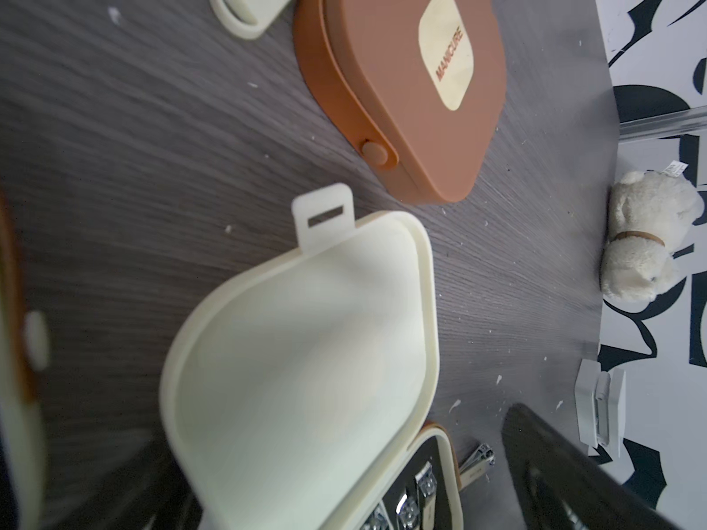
1. Distance between the point at [73, 84] and the point at [186, 244] please
a) 4.3 cm
b) 13.1 cm
c) 2.5 cm
d) 7.5 cm
a
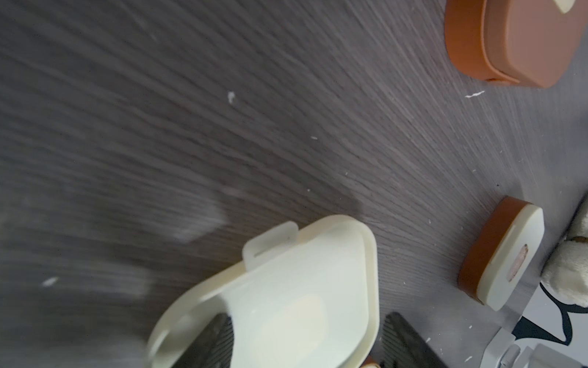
2. Distance between the point at [481, 213] and the point at [461, 356] please
a) 91.3 cm
b) 50.7 cm
c) 28.2 cm
d) 164.3 cm
c
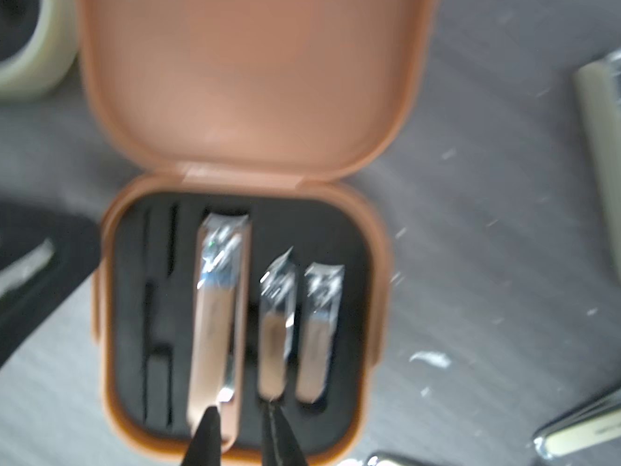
3. Distance between the point at [152, 186] and the point at [31, 305] please
a) 5.1 cm
b) 7.4 cm
a
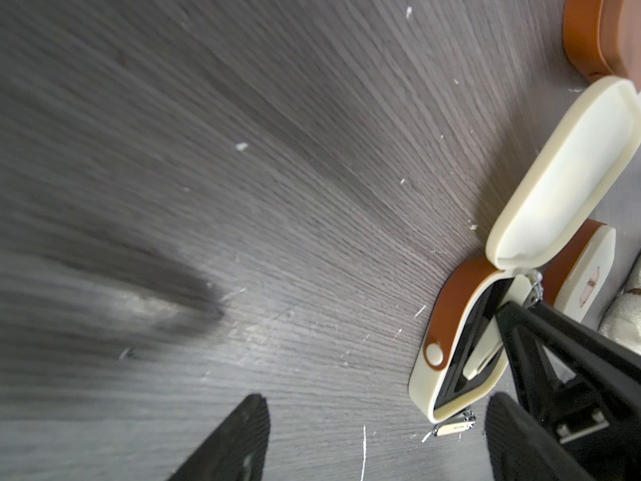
4. Distance between the point at [455, 72] and the point at [632, 111] please
a) 26.8 cm
b) 11.7 cm
c) 17.7 cm
b
